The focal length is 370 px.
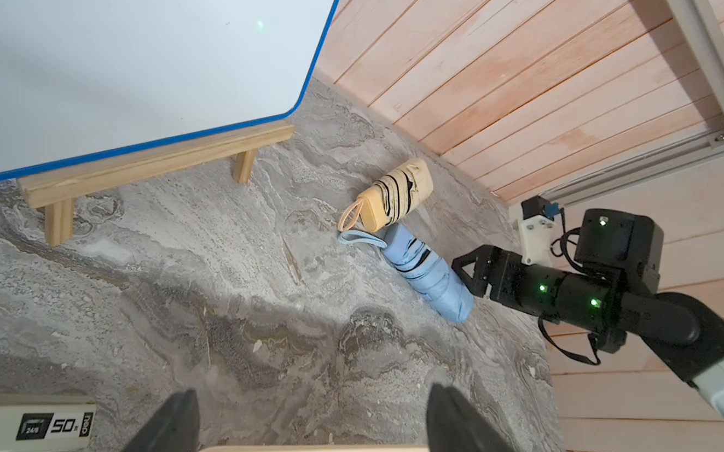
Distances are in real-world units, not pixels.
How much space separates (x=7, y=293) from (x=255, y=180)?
23.2 centimetres

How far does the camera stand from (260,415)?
0.34 metres

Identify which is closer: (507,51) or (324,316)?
(324,316)

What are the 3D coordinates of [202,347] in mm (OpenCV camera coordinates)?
(-142, 100, 316)

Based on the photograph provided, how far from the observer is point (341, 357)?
42.0 cm

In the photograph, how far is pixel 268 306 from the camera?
372mm

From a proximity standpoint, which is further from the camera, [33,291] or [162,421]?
[33,291]

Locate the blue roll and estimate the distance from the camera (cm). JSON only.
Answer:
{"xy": [423, 273], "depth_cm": 50.7}

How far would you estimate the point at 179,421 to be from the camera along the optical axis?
8.0cm

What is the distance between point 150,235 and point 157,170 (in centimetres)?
8.8

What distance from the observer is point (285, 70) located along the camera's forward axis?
11.67 inches

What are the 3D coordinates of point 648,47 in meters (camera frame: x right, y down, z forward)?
(0.393, -0.236, 0.553)

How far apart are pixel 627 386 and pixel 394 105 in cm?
58.9

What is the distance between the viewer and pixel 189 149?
25.9 centimetres

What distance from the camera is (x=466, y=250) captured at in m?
0.67

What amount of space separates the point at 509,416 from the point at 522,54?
50.3 centimetres

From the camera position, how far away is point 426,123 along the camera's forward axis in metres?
0.67

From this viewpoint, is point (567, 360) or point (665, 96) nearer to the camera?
point (665, 96)
